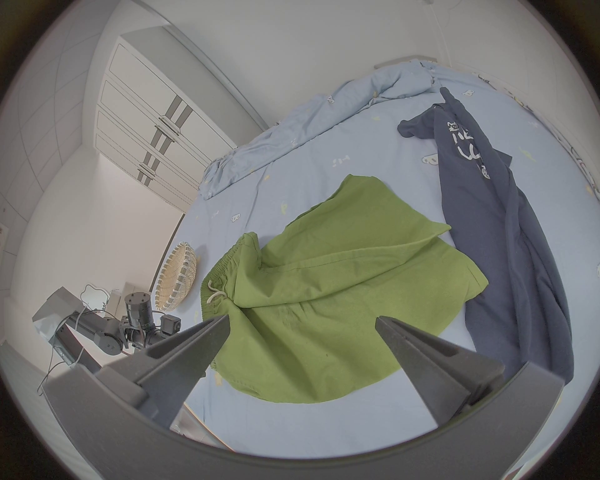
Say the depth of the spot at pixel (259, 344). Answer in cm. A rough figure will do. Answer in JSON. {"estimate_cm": 22}
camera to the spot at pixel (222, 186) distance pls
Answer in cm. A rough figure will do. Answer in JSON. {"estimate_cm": 82}
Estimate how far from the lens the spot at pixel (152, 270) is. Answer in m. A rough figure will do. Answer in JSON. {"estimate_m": 2.25}
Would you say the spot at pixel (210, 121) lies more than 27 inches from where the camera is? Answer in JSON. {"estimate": true}
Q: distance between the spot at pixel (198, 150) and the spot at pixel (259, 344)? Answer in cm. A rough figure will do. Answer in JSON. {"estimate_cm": 159}
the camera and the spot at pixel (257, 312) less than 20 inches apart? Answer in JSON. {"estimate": true}
